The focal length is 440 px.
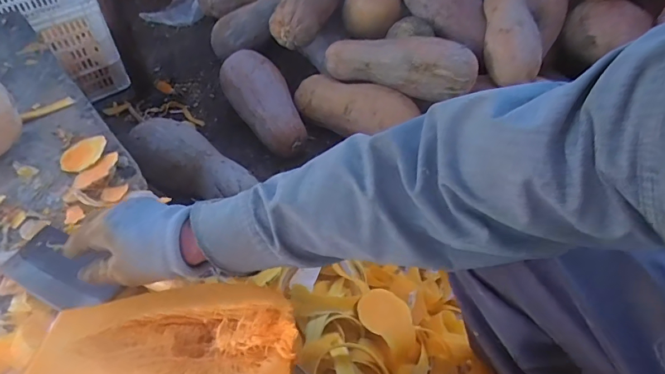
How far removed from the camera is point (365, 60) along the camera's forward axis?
1.112 metres

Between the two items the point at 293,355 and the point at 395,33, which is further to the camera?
the point at 395,33

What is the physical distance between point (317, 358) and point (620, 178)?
0.443 m

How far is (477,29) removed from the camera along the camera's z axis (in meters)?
1.225

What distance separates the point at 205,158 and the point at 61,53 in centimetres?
61.9

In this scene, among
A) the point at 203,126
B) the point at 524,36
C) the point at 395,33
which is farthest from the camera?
the point at 203,126

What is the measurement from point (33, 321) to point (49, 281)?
4.9 centimetres

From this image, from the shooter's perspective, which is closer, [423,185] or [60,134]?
[423,185]

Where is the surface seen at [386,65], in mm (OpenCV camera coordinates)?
(133, -301, 1090)

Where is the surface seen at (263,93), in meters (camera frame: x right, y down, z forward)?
(-0.179, -0.243, 1.147)

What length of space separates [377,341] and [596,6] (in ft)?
3.320

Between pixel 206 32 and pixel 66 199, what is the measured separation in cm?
118.4

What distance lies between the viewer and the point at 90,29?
1.229m

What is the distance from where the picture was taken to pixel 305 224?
0.400 m

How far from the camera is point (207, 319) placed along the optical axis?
0.458 m

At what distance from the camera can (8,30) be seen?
1008 mm

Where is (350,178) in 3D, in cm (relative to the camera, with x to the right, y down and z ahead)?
(1.6, -0.8, 38.5)

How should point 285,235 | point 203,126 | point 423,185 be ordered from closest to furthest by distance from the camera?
point 423,185 < point 285,235 < point 203,126

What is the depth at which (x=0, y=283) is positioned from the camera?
548mm

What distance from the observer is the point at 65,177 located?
68.6 cm

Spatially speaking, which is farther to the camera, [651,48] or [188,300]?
[188,300]

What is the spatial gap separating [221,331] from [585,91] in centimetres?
37.7

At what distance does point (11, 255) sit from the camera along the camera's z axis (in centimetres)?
57.0
